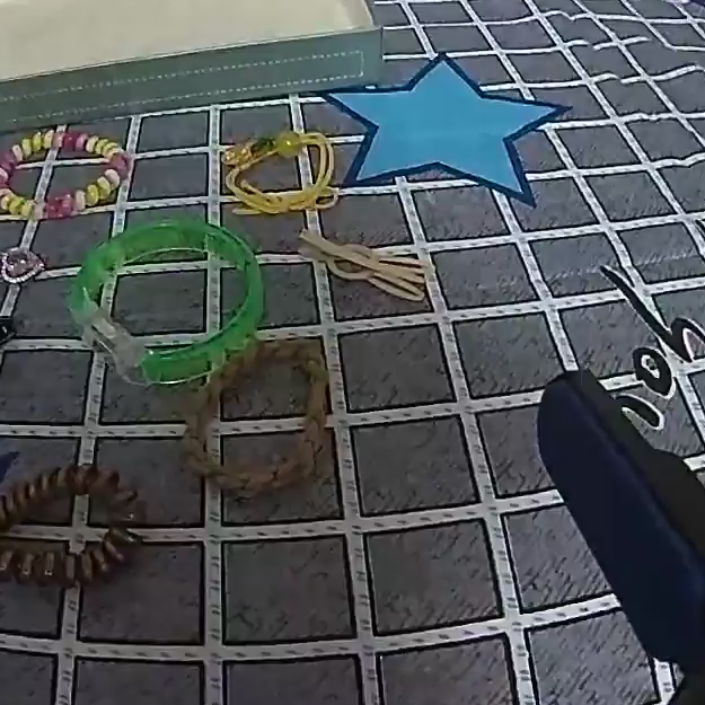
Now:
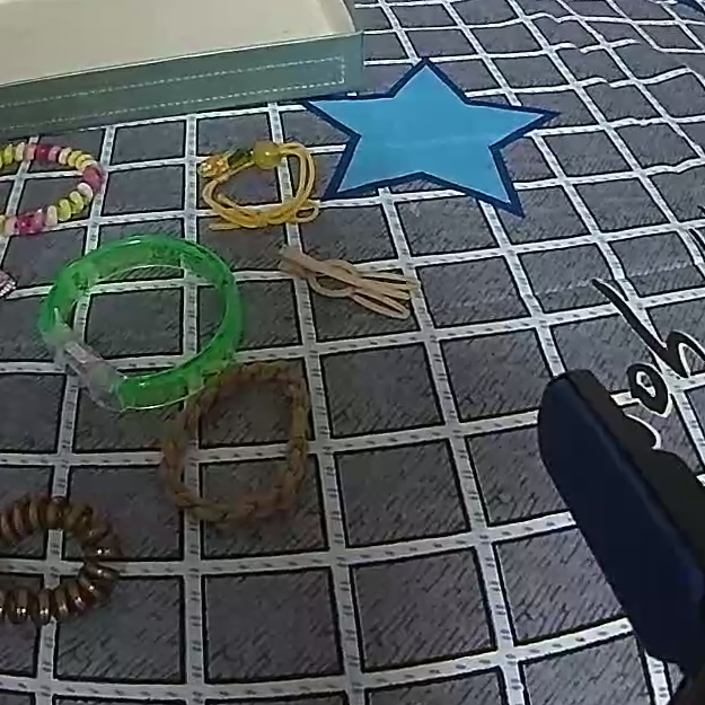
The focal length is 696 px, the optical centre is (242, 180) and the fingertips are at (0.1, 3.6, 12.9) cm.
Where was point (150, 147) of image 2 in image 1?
[175, 136]
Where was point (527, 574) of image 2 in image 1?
[534, 546]
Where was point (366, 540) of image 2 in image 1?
[380, 510]
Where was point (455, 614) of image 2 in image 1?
[464, 581]
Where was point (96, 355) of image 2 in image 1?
[123, 331]
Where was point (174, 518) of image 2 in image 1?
[196, 486]
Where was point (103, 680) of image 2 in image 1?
[124, 642]
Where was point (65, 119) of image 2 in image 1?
[93, 108]
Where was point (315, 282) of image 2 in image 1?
[333, 265]
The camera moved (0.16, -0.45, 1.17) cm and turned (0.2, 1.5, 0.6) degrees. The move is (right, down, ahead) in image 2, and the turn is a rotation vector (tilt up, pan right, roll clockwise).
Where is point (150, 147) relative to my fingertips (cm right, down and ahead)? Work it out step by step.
Match in image 1: (175, 136)
Lens distortion: small
With the camera's turn undone = (175, 136) rotated by (-0.2, -1.5, -0.6) degrees = (156, 139)
Disparity in y = 139 - 147 = -8 px, too small to triangulate
Estimated depth ≈ 34.7 cm
Right of the camera = (x - centre x) * depth / focal length = (150 - 242) * 34.7 / 696 = -4.6 cm
Down from the camera = (y - centre y) * depth / focal length = (147 - 180) * 34.7 / 696 = -1.6 cm
Offset = (right, down, depth) - fingertips = (-4.6, -1.6, 34.7) - (0.1, 3.6, 12.9) = (-4.7, -5.2, 21.8) cm
Between the fingers? no
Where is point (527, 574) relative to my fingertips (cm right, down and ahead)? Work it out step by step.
Match in image 1: (534, 546)
Lens distortion: too large to triangulate
Estimated depth ≈ 16.6 cm
Right of the camera ≈ 8.3 cm
Down from the camera ≈ 11.4 cm
Offset = (right, down, depth) - fingertips = (8.3, 11.4, 16.6) - (0.1, 3.6, 12.9) = (8.2, 7.8, 3.7) cm
Between the fingers? no
